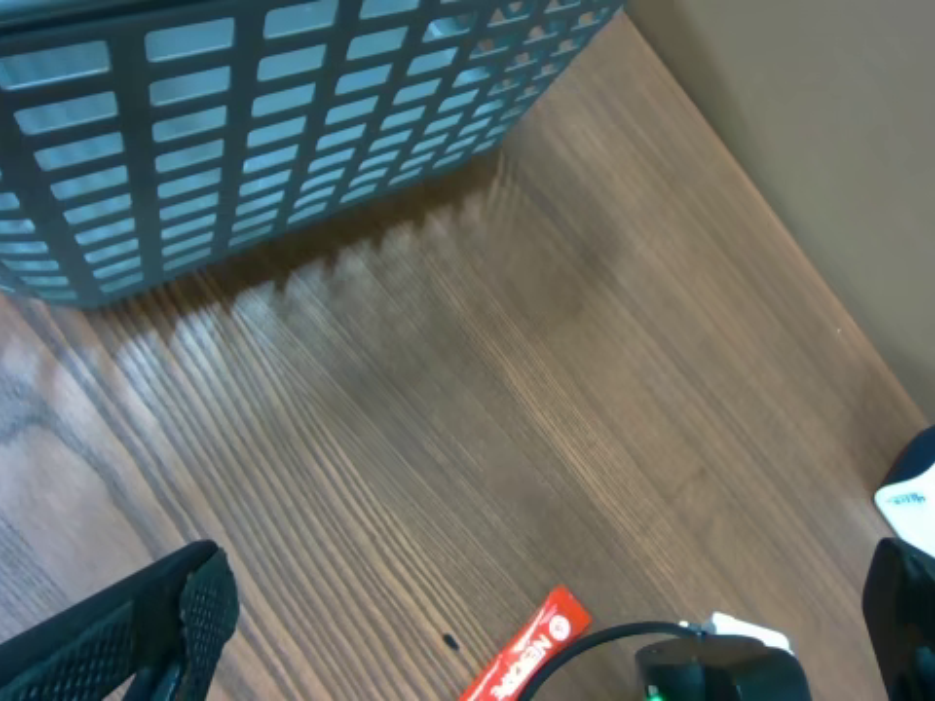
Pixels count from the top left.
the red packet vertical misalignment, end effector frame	27.2 cm down
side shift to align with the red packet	0.7 cm to the right
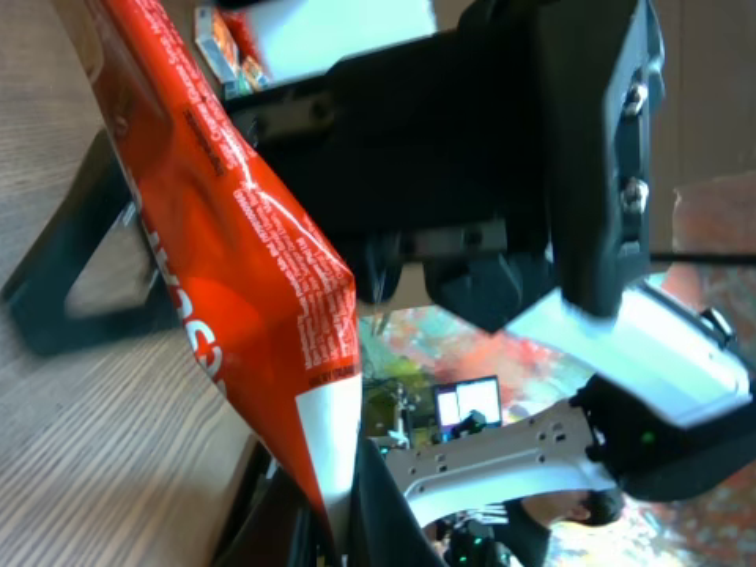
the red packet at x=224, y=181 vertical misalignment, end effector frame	5.3 cm up
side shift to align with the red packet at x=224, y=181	1.5 cm to the left
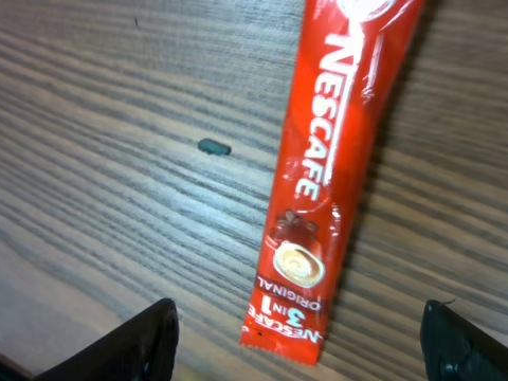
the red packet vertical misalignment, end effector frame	7.2 cm up
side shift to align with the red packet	1.5 cm to the right
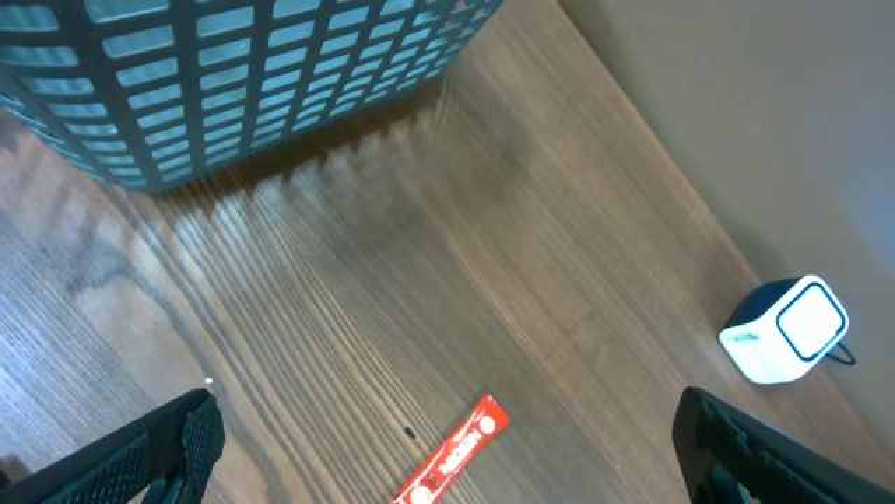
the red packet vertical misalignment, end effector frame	27.1 cm down
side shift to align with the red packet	1.2 cm to the left
